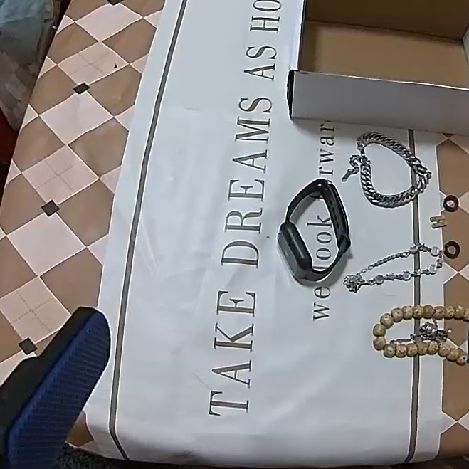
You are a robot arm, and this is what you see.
Prompt: Is the black watch at 297,257 under 12 centimeters across?
Response: yes

Prompt: Starting from the black watch at 297,257, which way in the image do you go to reach the white cardboard box at 388,51: up or down?
Response: up

Prompt: Would a person carrying the white cardboard box at 388,51 over to the black watch at 297,257 have to move it toward the right or the left side of the photo?
Response: left

